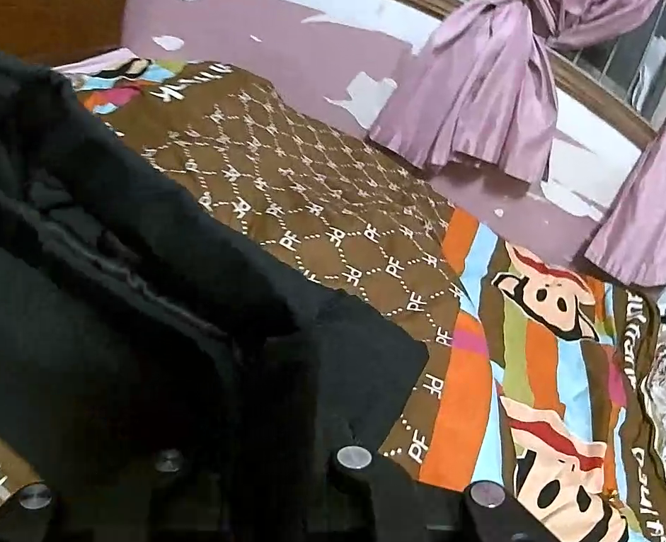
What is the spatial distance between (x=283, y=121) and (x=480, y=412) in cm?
80.8

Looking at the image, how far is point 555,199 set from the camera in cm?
116.3

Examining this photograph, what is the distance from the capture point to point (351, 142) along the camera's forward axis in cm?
112.0

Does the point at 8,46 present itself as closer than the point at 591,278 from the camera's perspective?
Yes

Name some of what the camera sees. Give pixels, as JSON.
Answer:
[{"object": "bedspread", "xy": [323, 195]}]

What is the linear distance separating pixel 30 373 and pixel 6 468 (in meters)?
0.261

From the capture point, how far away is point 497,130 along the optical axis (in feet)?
3.452

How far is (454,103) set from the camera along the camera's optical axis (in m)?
1.043

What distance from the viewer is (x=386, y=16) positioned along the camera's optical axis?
3.506 ft

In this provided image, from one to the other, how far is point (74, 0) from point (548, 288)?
5.037ft

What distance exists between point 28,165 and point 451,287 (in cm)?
61.2

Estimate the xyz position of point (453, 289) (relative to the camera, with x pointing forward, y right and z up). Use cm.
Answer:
(65.1, 18.6, -2.8)

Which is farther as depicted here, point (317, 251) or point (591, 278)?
point (591, 278)

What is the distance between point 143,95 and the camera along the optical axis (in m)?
0.881

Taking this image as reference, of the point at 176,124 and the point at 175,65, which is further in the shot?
the point at 175,65

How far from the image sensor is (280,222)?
0.663m

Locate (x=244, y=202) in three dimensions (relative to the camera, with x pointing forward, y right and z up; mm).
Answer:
(658, -136, 105)

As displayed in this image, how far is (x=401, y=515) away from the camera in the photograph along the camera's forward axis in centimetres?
6.5
